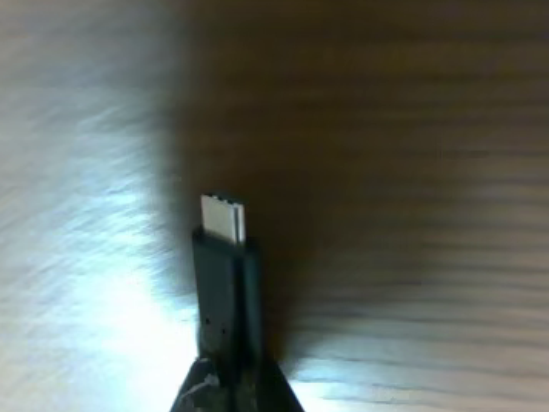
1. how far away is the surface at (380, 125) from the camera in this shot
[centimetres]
7.4
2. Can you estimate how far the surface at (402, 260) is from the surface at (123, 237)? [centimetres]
4.7
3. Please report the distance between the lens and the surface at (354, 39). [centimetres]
6.9
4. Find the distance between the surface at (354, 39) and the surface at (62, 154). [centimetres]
4.8
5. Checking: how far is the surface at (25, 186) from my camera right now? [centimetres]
8.0
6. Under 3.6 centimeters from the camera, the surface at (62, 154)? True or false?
False.
